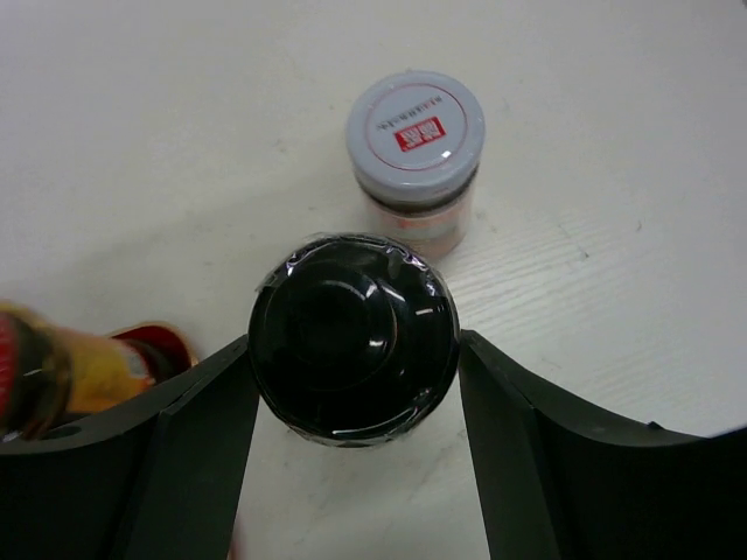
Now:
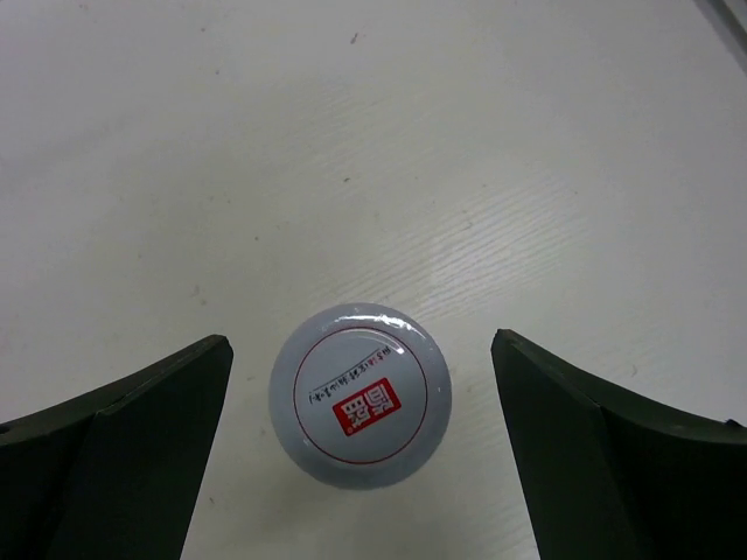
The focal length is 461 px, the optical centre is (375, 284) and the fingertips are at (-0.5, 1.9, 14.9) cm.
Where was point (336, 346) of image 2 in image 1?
[401, 95]
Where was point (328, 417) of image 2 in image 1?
[390, 139]
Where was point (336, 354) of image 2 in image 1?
[400, 100]
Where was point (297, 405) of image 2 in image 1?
[367, 131]
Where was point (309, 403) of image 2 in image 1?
[377, 130]
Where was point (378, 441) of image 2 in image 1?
[426, 156]
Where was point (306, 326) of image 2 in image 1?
[380, 83]
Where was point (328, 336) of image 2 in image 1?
[395, 90]
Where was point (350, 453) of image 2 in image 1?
[403, 162]
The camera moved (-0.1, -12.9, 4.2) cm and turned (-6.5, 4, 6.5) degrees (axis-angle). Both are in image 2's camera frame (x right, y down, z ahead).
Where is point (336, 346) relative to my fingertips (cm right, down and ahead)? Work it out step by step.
Same point in image 1: (401, 95)
Lens distortion: small
With the camera's turn undone = (401, 95) rotated by (6.5, -4, -6.5) degrees = (344, 31)
Shift in y = 31 - 346 = -315 px
Pixels from centre = 31 - 284 = -253 px
Depth = (focal length * move down - pixels from centre * move ahead) / shift = (461 * (-12.9) - (-253) * 4.2) / (-315) = (-5946.9 - (-1062.6)) / (-315) = -4884.3 / (-315) = 15.5 cm
Right of the camera = (x - centre x) * depth / focal length = (336 - 375) * 15.5 / 461 = -1.3 cm
Down from the camera = (y - centre y) * depth / focal length = (346 - 284) * 15.5 / 461 = 2.1 cm
Offset = (right, down, depth) - fingertips = (-1.3, 2.1, 15.5) - (-0.5, 1.9, 14.9) = (-0.8, 0.2, 0.6) cm
Would the fingertips close on that exact spot? yes
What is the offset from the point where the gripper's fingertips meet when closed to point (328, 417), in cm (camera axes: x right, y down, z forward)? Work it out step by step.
Same point in image 1: (390, 139)
Lens distortion: small
With the camera's turn undone = (390, 139) rotated by (6.5, -4, -6.5) degrees = (337, 80)
Shift in y = 80 - 417 = -337 px
Pixels from centre = 80 - 284 = -204 px
Depth = (focal length * move down - pixels from centre * move ahead) / shift = (461 * (-12.9) - (-204) * 4.2) / (-337) = (-5946.9 - (-856.8)) / (-337) = -5090.1 / (-337) = 15.1 cm
Right of the camera = (x - centre x) * depth / focal length = (328 - 375) * 15.1 / 461 = -1.5 cm
Down from the camera = (y - centre y) * depth / focal length = (417 - 284) * 15.1 / 461 = 4.4 cm
Offset = (right, down, depth) - fingertips = (-1.5, 4.4, 15.1) - (-0.5, 1.9, 14.9) = (-1.0, 2.5, 0.2) cm
Would the fingertips close on that exact spot? maybe
